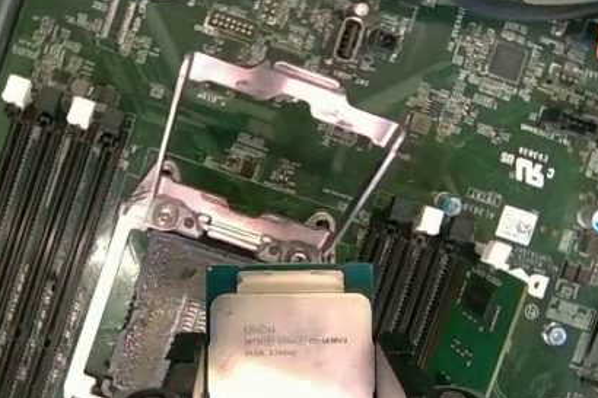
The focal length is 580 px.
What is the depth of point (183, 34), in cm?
19.4
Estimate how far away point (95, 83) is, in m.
0.193
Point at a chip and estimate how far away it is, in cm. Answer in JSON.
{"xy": [508, 59], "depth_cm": 20.1}
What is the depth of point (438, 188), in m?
0.201
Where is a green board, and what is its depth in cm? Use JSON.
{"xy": [466, 80], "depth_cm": 20.1}
